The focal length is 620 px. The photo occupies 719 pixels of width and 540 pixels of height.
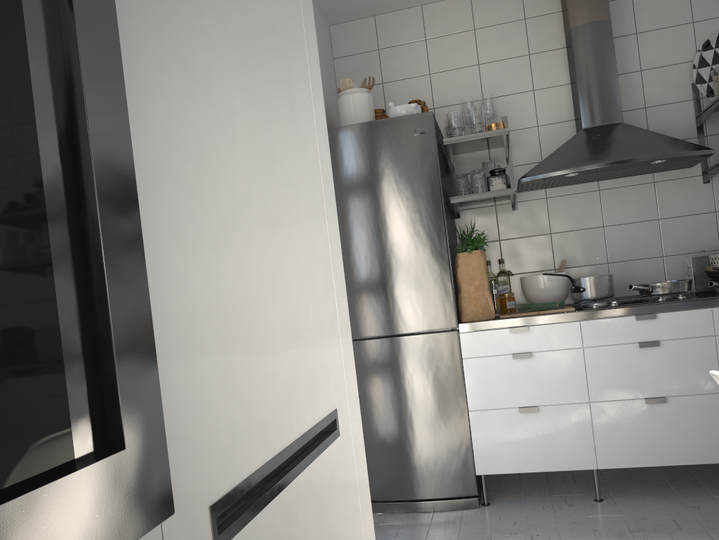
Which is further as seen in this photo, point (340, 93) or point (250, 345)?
point (340, 93)

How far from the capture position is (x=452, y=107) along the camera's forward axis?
3.43m

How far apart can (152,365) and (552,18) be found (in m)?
3.40

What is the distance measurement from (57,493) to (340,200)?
2579mm

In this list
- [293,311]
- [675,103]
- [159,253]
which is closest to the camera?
[159,253]

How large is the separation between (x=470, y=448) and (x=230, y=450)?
2.31m

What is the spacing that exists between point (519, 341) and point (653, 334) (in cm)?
55

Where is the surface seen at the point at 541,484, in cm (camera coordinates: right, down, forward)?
(89, 92, 303)

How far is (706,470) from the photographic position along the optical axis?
295 cm

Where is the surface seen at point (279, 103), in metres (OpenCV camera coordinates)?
(-0.12, -0.28, 0.91)

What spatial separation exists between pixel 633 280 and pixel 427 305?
1.21 meters

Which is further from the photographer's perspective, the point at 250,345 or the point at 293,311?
the point at 293,311

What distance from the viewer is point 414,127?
2.81 m

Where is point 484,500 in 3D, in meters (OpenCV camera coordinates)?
(0.57, 0.94, 2.83)

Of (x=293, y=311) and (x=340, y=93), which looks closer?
(x=293, y=311)

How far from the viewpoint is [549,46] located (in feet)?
10.8

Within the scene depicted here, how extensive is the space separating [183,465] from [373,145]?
2452mm

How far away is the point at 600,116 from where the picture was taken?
120 inches

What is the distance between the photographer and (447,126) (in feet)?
10.4

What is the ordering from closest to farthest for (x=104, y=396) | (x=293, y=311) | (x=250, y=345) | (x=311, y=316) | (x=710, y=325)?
1. (x=104, y=396)
2. (x=250, y=345)
3. (x=293, y=311)
4. (x=311, y=316)
5. (x=710, y=325)

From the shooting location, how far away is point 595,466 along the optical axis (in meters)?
2.68

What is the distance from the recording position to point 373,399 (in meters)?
2.87

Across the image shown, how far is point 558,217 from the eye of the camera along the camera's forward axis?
3.31 meters
